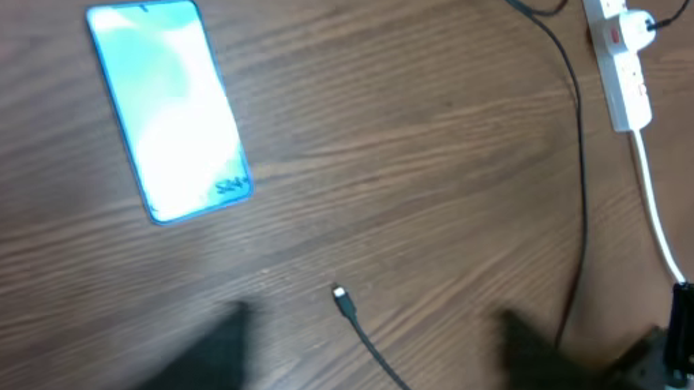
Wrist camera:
### Sideways adjustment for the phone? In centimetres, please.
Left: 14.7 centimetres.

### What's the distance from my viewpoint to the phone? In centimetres, please.
About 32.1 centimetres.

